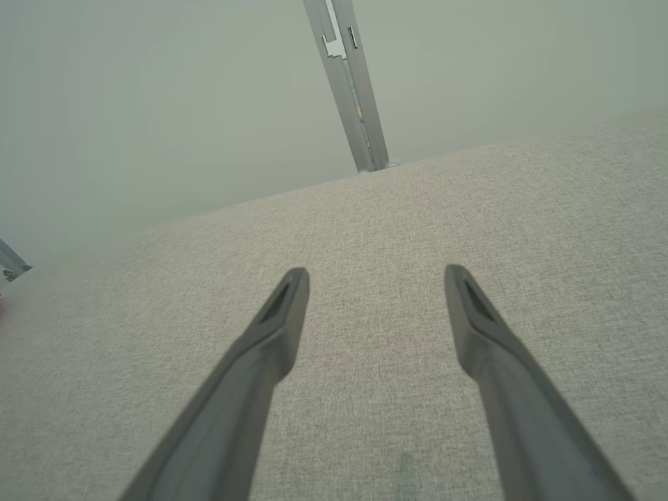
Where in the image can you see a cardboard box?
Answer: The camera can't see the cardboard box from here.
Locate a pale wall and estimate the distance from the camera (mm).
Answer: 127,104, 698 millimetres
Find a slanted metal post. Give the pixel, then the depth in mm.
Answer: 350,83, 648 millimetres
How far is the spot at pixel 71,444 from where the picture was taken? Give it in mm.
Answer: 236 millimetres
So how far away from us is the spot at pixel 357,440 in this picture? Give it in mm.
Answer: 173 millimetres
